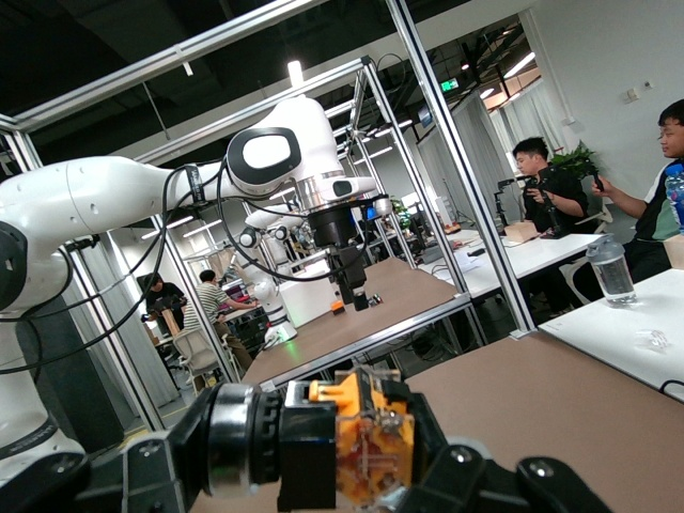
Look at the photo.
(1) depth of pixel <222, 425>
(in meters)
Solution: Pixel <222, 425> sits about 0.125 m away.
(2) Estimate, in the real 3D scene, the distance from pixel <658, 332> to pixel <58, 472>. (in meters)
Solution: About 1.190 m apart.
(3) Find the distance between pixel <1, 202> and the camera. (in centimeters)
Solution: Somewhere near 52.1 cm.
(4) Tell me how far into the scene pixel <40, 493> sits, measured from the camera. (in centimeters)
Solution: Somewhere near 9.3 cm.
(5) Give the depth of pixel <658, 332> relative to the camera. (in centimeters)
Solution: Looks like 96.3 cm.
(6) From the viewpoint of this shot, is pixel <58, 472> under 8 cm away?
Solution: No
